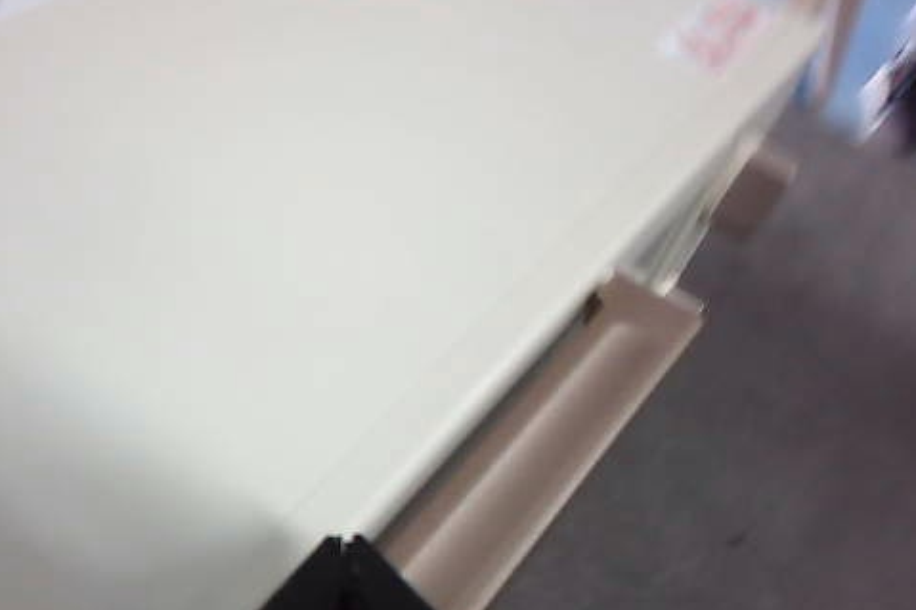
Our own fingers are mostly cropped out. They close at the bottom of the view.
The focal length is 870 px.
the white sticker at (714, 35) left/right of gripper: Right.
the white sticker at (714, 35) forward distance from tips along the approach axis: 0.189 m.
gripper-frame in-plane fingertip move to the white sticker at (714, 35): Right 0.115 m; up 0.079 m.
